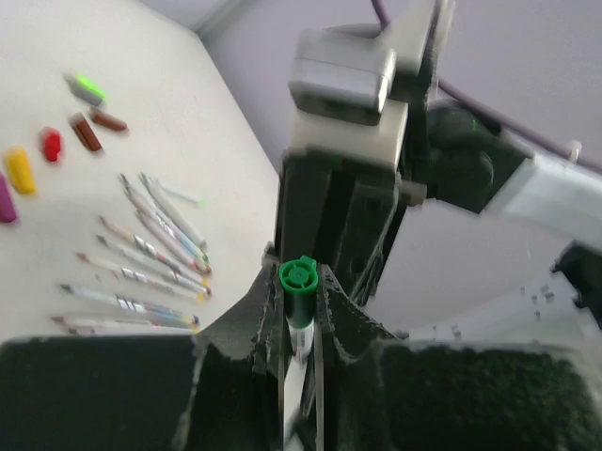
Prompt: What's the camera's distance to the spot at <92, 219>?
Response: 346 millimeters

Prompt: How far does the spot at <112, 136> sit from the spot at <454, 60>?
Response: 598 millimeters

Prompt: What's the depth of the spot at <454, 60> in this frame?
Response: 676 millimeters

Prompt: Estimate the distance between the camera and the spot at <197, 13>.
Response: 794 millimeters

